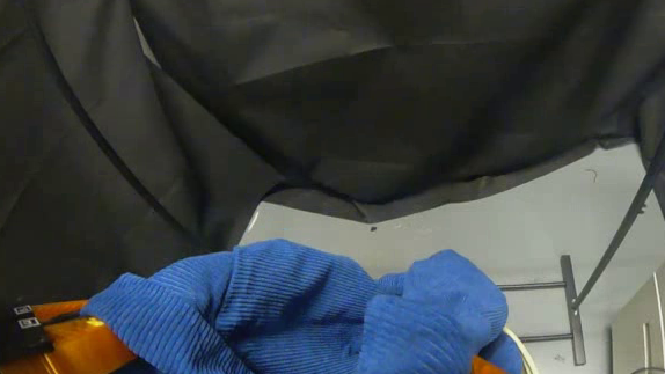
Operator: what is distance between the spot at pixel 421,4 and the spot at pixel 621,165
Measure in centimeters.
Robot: 79.8cm
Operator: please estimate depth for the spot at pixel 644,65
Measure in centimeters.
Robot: 64.9cm
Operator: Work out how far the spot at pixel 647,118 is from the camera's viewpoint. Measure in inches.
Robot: 30.3in
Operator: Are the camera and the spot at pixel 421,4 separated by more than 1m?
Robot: Nope
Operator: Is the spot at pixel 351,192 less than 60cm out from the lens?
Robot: Nope
